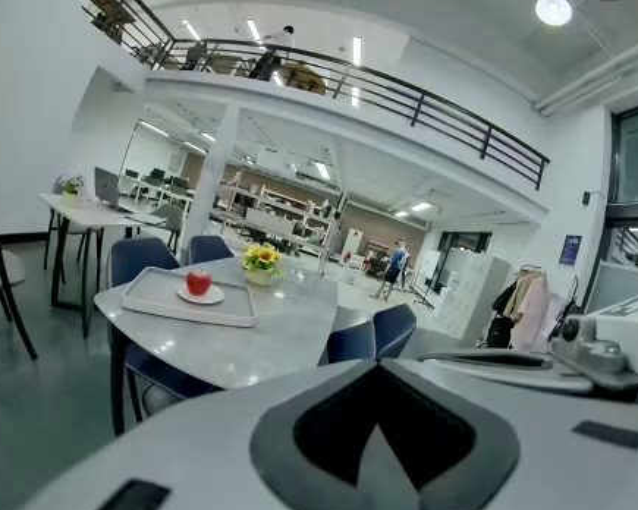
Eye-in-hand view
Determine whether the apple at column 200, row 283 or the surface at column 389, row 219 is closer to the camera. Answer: The apple at column 200, row 283
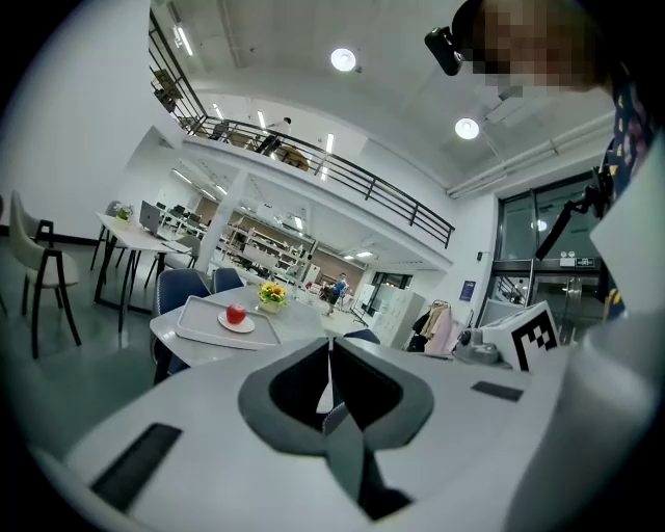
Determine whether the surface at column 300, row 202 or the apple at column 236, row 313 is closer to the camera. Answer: The apple at column 236, row 313
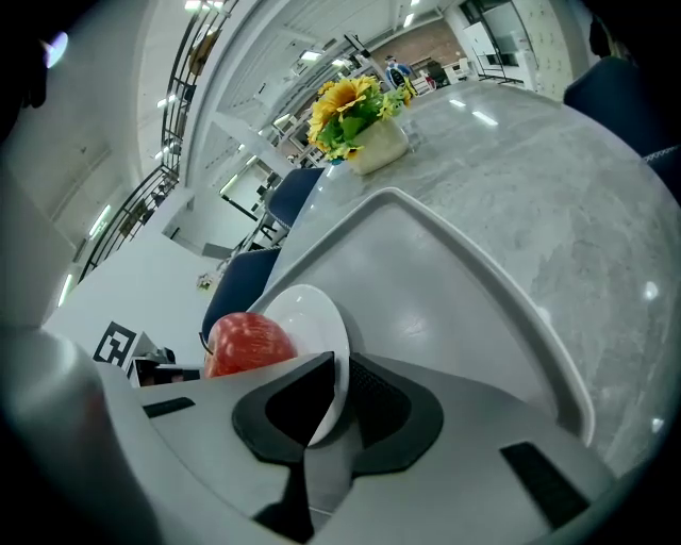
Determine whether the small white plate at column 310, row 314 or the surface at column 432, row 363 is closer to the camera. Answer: The surface at column 432, row 363
